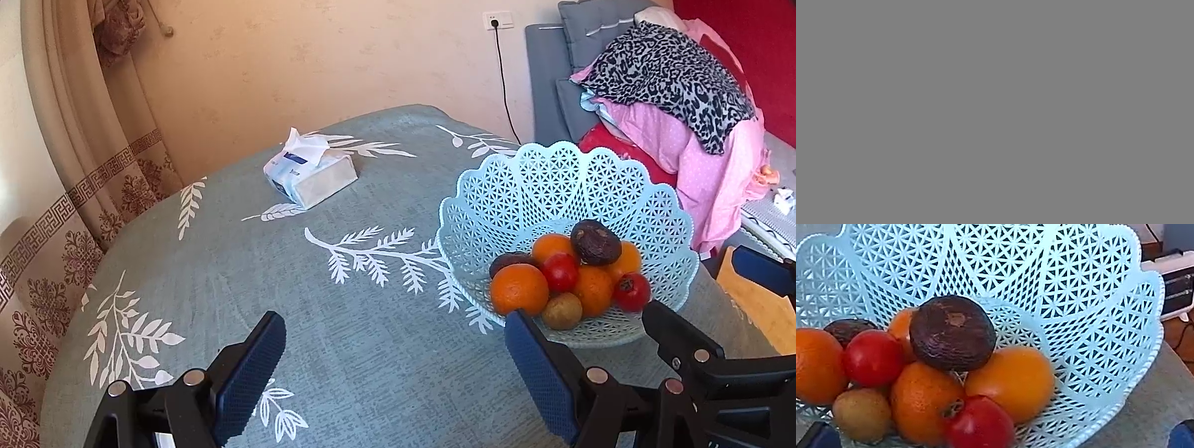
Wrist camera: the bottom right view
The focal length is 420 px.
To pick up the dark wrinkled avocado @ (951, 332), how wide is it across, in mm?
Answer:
Just about 40 millimeters.
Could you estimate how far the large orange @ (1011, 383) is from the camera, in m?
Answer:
Close to 0.184 meters.
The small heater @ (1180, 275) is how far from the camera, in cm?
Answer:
It's 128.6 centimeters away.
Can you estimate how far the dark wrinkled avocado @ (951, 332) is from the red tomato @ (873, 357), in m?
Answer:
About 0.038 meters, straight-line.
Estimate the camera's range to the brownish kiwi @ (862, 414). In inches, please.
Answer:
Roughly 6.9 inches.
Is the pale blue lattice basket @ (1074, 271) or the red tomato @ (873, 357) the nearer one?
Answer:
It looks like the red tomato is nearer.
